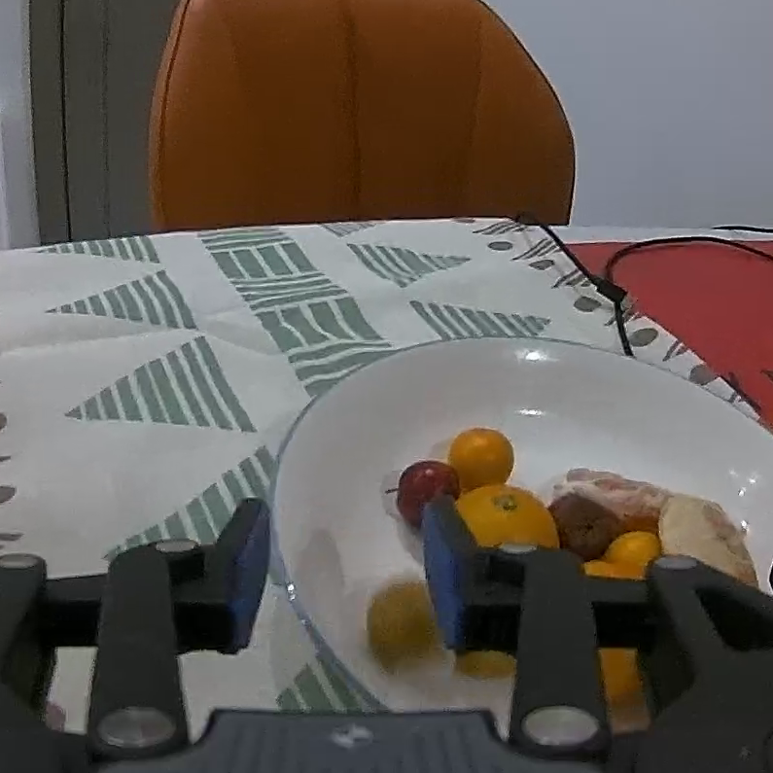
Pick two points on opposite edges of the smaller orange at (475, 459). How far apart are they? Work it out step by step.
Actual size ≈ 2.5 cm
Edges: (449, 466), (513, 450)
Size in pixels = √((513 − 449)² + (466 − 450)²) = 66 px
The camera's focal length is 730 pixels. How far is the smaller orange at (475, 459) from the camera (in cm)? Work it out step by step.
Depth = focal length × actual size ÷ size in pixels = 730 × 2.5 ÷ 66 = 27.7 cm
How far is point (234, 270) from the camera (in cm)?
41.5
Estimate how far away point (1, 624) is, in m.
0.07
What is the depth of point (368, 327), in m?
0.37
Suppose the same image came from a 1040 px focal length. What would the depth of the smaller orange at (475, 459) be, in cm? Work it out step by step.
Depth = focal length × actual size ÷ size in pixels = 1040 × 2.5 ÷ 66 = 39.4 cm
